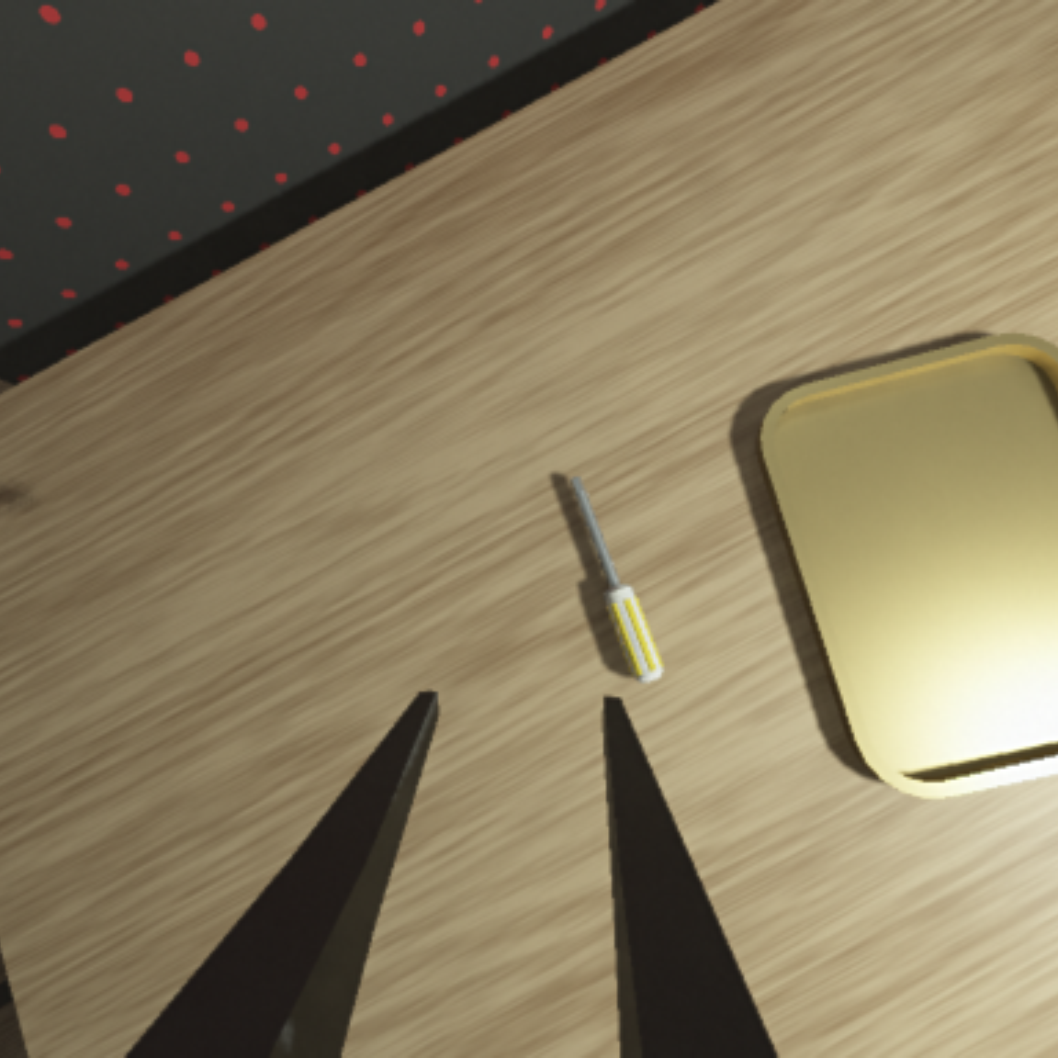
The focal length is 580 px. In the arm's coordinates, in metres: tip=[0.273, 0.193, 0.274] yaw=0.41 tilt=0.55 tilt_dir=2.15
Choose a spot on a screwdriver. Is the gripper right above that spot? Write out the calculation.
Screwdriver: at (621, 602)
Where the gripper would land: (586, 663)
Gap right in the image ≈ 0.022 m
Gap up in the image ≈ 0.037 m
Image right, in the arm's axes = (cos(yaw), sin(yaw)) = (cos(0.41), sin(0.41)) = (0.917, 0.399)
Image up, in the arm's axes = (-sin(yaw), cos(yaw)) = (-0.399, 0.917)
Move = gap right × image right + gap up × image up = 0.022 × (0.917, 0.399) + 0.037 × (-0.399, 0.917) = (0.005, 0.043) m
New position = tip + move = (0.273, 0.193) + (0.005, 0.043) = (0.278, 0.236) m
Length of the move = √(0.005² + 0.043²) = 0.043 m
Lined up (within 0.02 m)? 0.043 ≥ 0.02, so no
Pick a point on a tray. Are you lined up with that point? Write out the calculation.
Tray: at (982, 568)
Where the gripper would land: (586, 663)
Gap right in the image ≈ 0.236 m
Gap up in the image ≈ 0.062 m
Image right, in the arm's axes = (cos(yaw), sin(yaw)) = (cos(0.41), sin(0.41)) = (0.917, 0.399)
Image up, in the arm's axes = (-sin(yaw), cos(yaw)) = (-0.399, 0.917)
Move = gap right × image right + gap up × image up = 0.236 × (0.917, 0.399) + 0.062 × (-0.399, 0.917) = (0.192, 0.151) m
New position = tip + move = (0.273, 0.193) + (0.192, 0.151) = (0.465, 0.344) m
Length of the move = √(0.192² + 0.151²) = 0.244 m
Lined up (within 0.02 m)? 0.244 ≥ 0.02, so no
